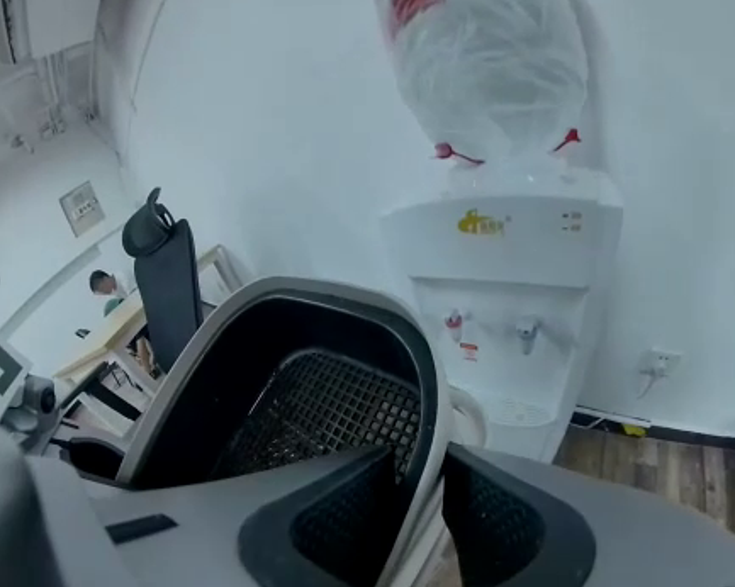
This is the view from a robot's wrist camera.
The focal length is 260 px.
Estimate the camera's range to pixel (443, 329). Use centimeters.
43 centimeters

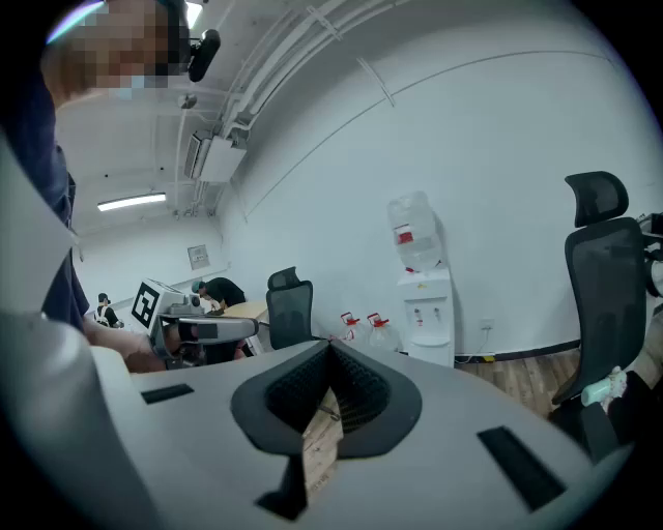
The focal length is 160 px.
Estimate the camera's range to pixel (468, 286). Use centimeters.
86 centimeters

